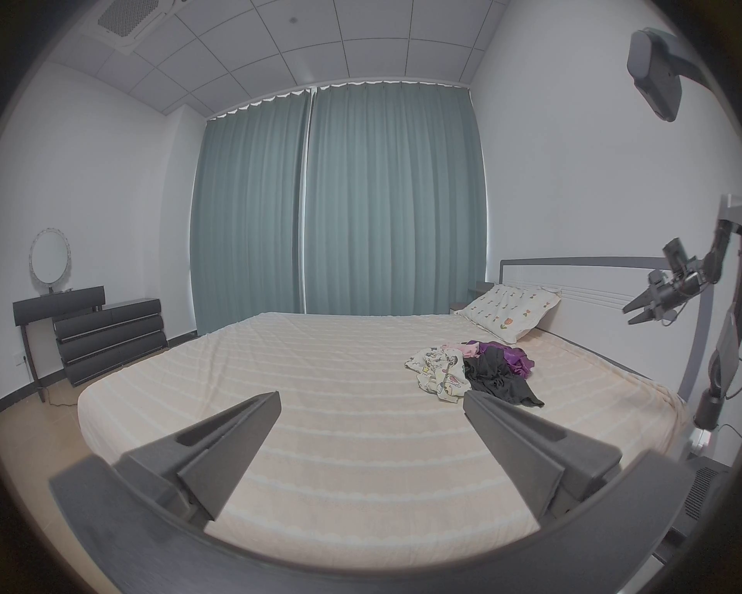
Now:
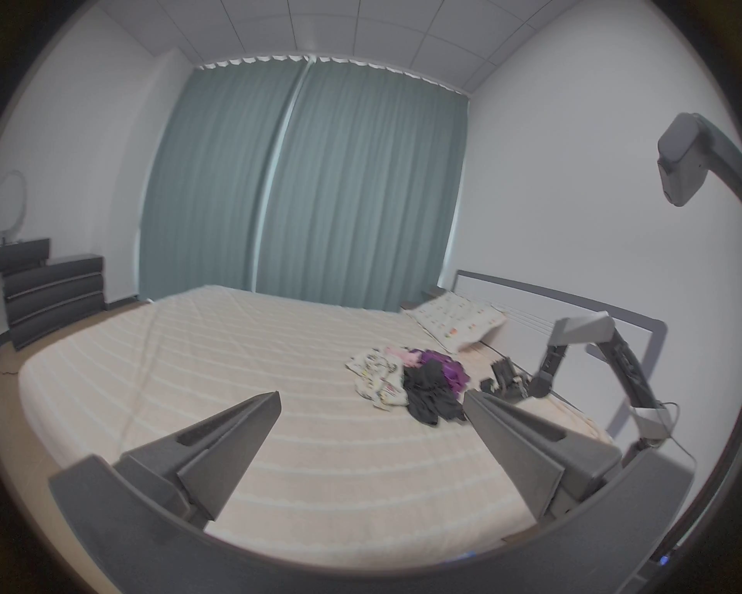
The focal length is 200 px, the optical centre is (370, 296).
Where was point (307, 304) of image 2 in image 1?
[358, 318]
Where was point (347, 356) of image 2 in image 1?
[406, 357]
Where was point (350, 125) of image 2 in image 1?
[366, 144]
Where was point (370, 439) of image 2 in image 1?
[439, 430]
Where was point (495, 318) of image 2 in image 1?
[549, 300]
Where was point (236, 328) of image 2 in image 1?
[295, 345]
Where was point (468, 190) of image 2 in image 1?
[494, 178]
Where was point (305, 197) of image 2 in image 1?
[339, 218]
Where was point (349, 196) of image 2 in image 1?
[380, 209]
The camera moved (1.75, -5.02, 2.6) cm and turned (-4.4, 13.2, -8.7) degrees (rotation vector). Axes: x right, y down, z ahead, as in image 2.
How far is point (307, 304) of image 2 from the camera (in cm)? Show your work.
In image 1: (358, 318)
Lens distortion: small
Corrected for the turn = (358, 318) rotated by (4.4, -13.2, 8.7) degrees = (308, 297)
Disparity in y = 297 - 304 = -7 px, too small to triangulate
Depth ≈ 141.7 cm
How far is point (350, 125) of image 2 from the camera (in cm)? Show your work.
In image 1: (366, 144)
Lens distortion: too large to triangulate
Depth ≈ 152.4 cm
